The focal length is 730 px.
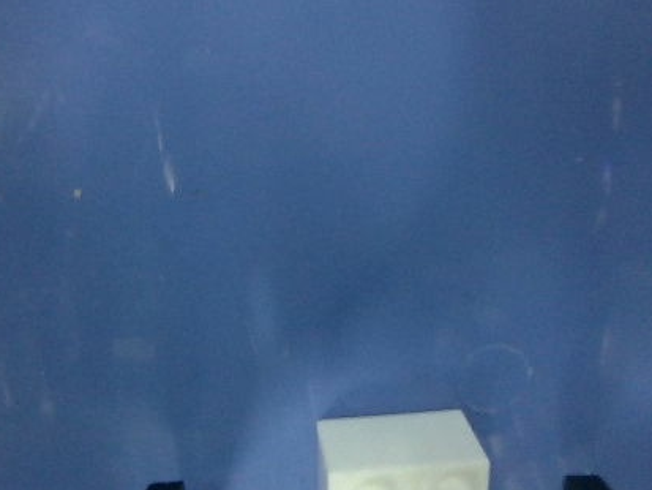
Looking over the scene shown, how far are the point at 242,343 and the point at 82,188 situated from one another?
4.5cm

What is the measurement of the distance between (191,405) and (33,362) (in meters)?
0.034

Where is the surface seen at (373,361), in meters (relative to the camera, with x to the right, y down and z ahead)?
(0.010, 0.025, 0.159)

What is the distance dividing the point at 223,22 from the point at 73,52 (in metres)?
0.028

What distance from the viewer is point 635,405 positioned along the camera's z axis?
0.560ft

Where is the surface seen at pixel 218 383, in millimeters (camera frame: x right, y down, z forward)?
(-23, 30, 156)

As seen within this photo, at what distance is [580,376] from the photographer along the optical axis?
0.167 meters

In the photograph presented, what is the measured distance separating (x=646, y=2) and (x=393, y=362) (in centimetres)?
8.8

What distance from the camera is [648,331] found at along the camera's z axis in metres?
0.165

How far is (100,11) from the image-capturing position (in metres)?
0.130

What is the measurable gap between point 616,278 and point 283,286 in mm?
72

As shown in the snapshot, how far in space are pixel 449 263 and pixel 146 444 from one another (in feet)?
0.250

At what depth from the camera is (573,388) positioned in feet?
0.549

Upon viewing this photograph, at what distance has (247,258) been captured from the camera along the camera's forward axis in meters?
0.148

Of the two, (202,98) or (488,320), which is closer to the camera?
(202,98)

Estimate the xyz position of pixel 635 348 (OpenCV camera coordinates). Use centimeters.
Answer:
(6.9, 2.3, 16.6)

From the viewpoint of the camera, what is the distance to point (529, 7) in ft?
0.457

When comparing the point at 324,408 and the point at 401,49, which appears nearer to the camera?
the point at 401,49

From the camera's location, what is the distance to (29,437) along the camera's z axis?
155mm

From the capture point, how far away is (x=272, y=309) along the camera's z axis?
0.153 m
